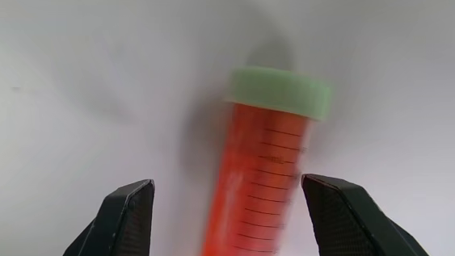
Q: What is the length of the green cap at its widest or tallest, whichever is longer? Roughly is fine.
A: Approximately 35 mm.
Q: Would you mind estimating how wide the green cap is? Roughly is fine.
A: roughly 12 mm
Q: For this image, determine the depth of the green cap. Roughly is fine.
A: About 95 mm from the camera.
